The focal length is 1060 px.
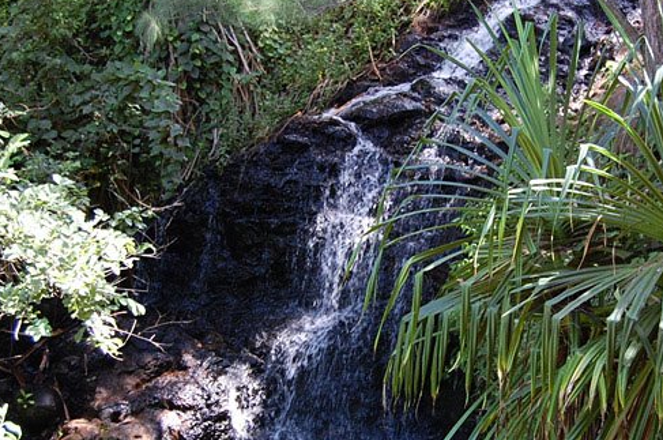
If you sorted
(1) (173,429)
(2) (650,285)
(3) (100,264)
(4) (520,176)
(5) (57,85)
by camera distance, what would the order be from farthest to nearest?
(5) (57,85) → (1) (173,429) → (3) (100,264) → (4) (520,176) → (2) (650,285)

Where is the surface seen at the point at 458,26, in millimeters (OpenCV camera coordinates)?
(1225, -1871, 10244)

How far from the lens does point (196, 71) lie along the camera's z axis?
10340 millimetres

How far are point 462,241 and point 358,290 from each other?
13.6 ft

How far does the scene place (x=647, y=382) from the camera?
4.30 metres

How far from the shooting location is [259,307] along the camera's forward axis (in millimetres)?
9201

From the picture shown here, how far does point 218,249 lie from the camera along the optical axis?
953cm

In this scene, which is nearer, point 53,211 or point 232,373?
point 53,211

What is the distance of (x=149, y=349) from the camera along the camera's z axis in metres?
9.01

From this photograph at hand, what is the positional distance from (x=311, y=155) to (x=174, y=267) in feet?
5.24

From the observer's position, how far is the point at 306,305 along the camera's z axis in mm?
9044

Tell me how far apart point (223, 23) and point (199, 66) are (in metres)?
0.47

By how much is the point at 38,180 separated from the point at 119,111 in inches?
64.9

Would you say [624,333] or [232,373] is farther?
[232,373]

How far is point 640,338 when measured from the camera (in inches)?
165

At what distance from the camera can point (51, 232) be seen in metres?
6.14

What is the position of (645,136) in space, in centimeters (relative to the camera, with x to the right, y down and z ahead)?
(144, -38, 482)

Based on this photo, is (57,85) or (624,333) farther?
(57,85)

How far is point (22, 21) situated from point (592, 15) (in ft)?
17.5

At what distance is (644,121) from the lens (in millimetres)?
4620

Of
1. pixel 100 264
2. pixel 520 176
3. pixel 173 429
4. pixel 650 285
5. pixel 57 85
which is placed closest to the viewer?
pixel 650 285

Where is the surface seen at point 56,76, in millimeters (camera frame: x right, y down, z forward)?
(-2518, -1312, 9923)

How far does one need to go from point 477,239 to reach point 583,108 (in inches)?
33.4
